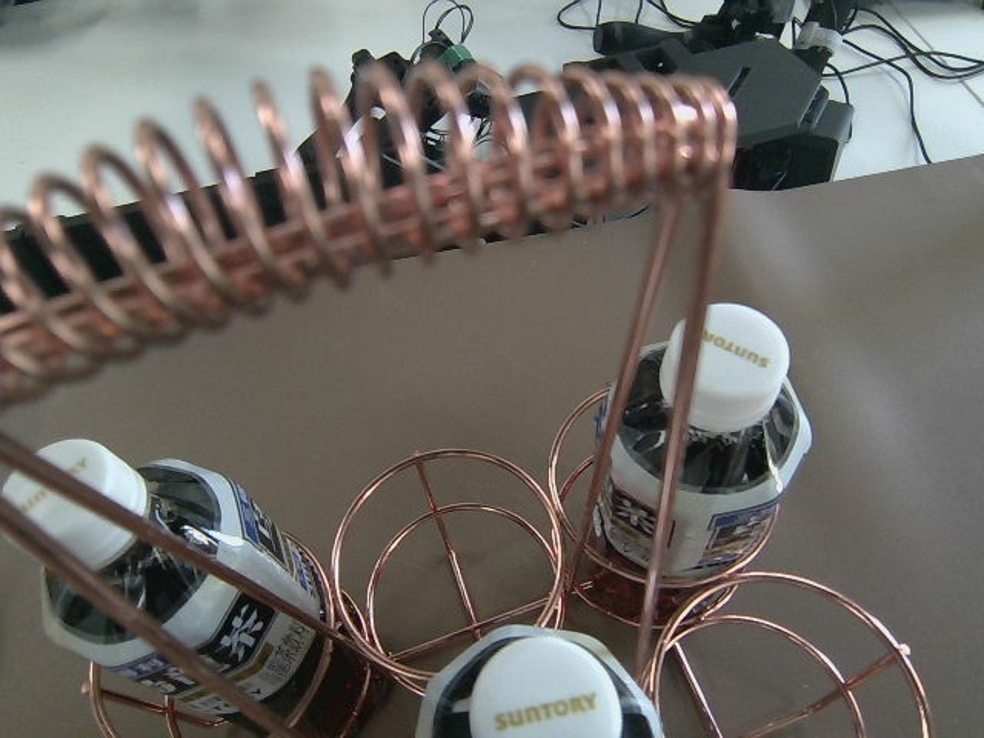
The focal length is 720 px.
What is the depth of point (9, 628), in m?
0.38
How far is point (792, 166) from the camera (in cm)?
53.1
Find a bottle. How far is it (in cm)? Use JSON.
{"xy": [541, 683], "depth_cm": 14.1}
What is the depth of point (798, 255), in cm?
47.6
